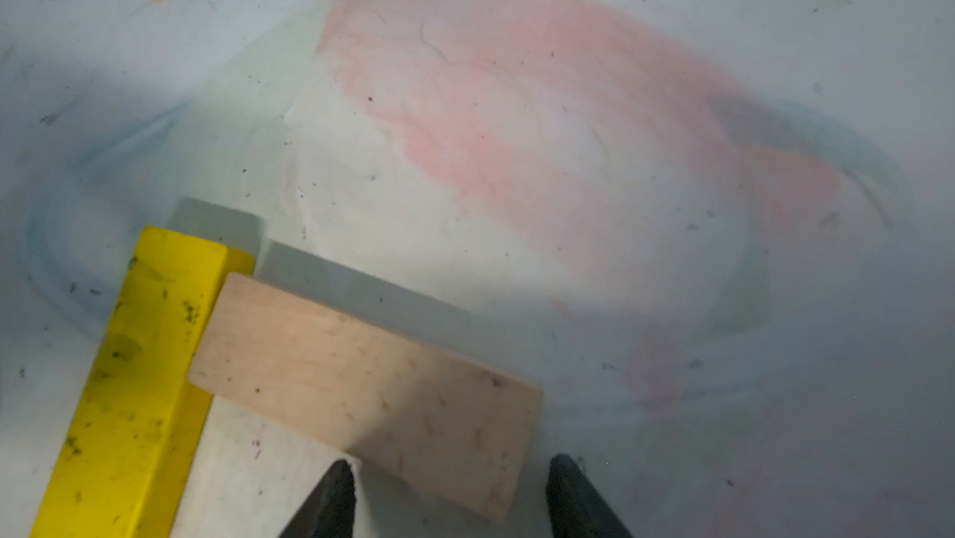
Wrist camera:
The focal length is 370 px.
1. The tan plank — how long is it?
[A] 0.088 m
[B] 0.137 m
A
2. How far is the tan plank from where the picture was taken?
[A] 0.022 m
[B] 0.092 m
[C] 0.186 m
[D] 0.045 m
B
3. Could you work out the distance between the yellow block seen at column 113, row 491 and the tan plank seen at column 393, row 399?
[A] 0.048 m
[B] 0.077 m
B
